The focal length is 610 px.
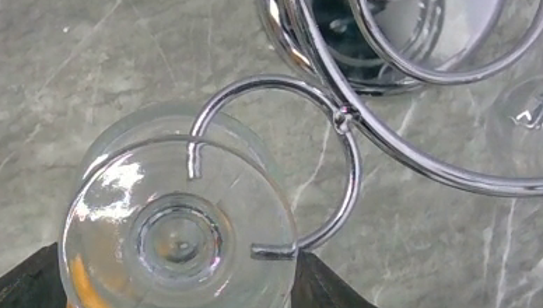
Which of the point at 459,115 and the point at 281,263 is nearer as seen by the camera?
the point at 281,263

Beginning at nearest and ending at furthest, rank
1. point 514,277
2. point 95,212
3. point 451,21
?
point 95,212, point 451,21, point 514,277

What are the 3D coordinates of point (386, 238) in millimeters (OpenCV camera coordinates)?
(75, 57, 413)

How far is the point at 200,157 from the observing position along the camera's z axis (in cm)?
14.7

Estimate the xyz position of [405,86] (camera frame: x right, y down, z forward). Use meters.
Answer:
(0.082, -0.042, 0.395)

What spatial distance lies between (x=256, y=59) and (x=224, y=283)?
26.0 centimetres

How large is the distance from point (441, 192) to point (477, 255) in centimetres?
5.0

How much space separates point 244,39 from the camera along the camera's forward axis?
1.285 feet

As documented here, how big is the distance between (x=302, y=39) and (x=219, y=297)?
6.9 cm

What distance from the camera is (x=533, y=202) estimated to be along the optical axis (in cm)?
40.9

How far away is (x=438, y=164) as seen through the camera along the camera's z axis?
6.77 inches

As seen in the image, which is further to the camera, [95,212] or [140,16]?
[140,16]

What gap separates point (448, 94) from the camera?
0.398 metres

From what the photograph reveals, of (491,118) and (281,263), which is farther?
(491,118)

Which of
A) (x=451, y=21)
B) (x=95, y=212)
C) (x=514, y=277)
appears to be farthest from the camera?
(x=514, y=277)

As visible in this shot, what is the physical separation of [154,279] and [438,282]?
31.0cm

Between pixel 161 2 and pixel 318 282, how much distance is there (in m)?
0.307

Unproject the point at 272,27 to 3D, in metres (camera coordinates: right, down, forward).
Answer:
(-0.001, -0.079, 0.389)

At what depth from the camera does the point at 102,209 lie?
0.474 feet

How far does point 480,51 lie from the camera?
1.294ft

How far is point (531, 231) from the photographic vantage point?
1.353ft

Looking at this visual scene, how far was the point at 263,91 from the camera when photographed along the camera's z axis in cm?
39.7

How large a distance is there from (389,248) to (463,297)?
0.198 feet
